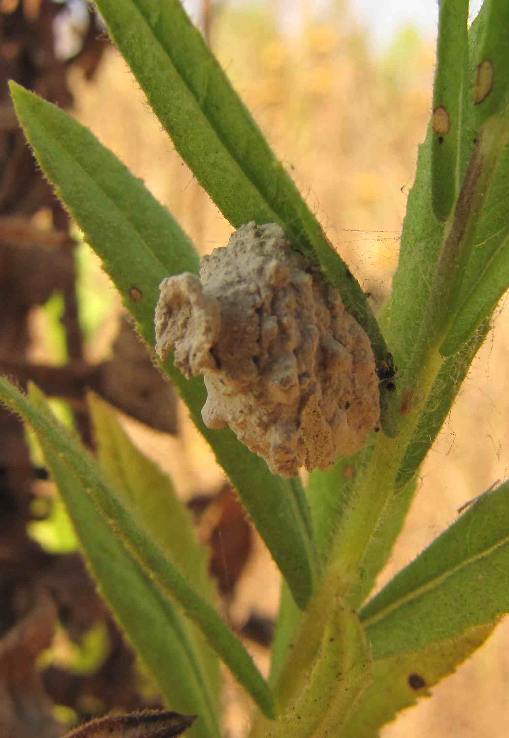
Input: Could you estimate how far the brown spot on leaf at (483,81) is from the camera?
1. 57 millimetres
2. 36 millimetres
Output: 1. 57 millimetres
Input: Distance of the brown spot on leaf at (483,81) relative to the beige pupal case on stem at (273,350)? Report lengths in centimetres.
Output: 1.8 centimetres
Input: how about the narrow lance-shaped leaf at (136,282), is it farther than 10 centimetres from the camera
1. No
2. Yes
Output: 1. No
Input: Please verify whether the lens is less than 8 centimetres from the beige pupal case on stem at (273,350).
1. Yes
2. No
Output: 1. Yes
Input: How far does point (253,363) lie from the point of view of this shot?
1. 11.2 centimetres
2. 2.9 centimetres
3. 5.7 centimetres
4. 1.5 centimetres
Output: 3. 5.7 centimetres
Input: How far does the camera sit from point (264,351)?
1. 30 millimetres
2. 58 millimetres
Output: 2. 58 millimetres
